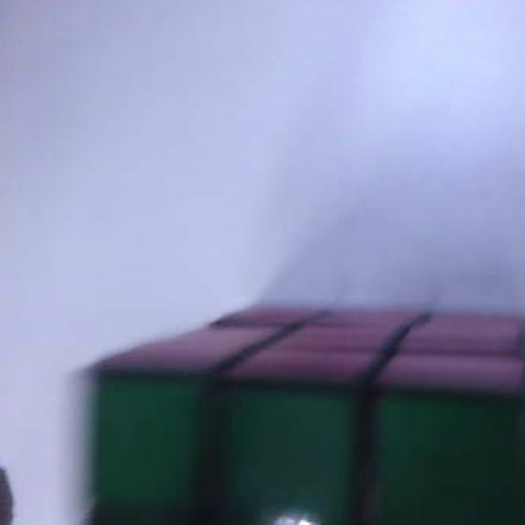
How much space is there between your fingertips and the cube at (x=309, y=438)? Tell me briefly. Straight-line range from the fingertips to the cube at (x=309, y=438): 1.8cm.
